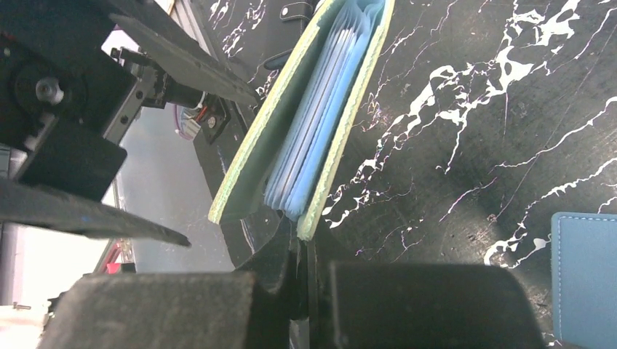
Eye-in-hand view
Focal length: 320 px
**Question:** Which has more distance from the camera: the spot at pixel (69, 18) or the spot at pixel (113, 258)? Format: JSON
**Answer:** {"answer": "spot at pixel (113, 258)"}

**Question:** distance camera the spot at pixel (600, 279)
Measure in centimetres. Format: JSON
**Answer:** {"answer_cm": 16.9}

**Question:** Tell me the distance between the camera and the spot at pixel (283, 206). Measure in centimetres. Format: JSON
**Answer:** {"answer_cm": 11.0}

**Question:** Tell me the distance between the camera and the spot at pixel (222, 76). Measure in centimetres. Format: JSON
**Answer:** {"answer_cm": 18.0}

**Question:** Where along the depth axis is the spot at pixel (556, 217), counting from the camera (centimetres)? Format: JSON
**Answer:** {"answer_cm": 18.5}

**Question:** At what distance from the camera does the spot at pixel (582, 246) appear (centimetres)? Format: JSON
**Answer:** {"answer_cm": 17.6}

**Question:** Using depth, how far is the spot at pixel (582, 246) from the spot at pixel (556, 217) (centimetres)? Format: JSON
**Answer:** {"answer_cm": 1.9}

